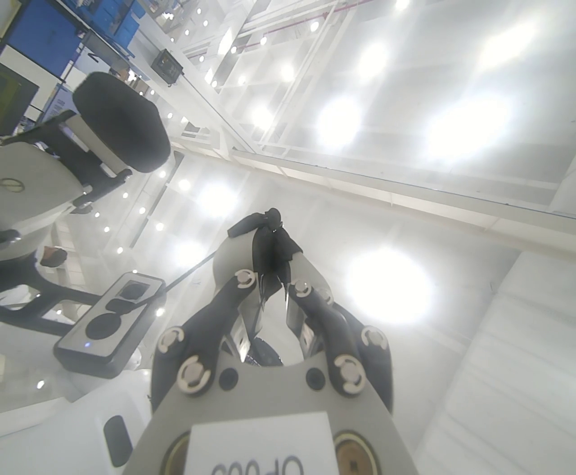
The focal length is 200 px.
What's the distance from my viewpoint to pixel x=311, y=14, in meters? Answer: 4.593 meters
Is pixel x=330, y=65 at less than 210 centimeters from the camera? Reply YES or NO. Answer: NO
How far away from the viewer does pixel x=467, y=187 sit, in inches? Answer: 120.9 inches
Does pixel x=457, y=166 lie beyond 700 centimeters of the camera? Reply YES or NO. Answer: NO
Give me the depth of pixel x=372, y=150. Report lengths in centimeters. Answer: 377.7 centimeters
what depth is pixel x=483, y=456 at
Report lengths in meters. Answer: 2.740 meters
